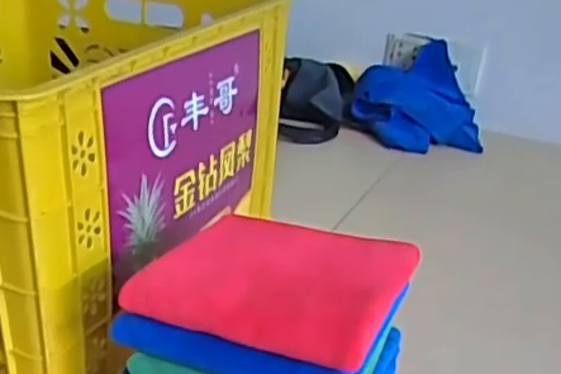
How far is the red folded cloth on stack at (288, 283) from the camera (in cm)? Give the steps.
Edge pixels: (133, 275), (377, 336)
True span ≈ 17.8 cm
Span in the image = √((377 - 133)² + (336 - 275)²) = 252 px
Focal length ≈ 740 px
Depth = focal length · true span / span in the image = 740 · 17.8 / 252 = 52.3 cm
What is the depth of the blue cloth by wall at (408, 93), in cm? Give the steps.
Edge pixels: (348, 109), (474, 109)
True span ≈ 22.8 cm
Span in the image = 474 - 348 = 126 px
Depth = focal length · true span / span in the image = 740 · 22.8 / 126 = 133.9 cm
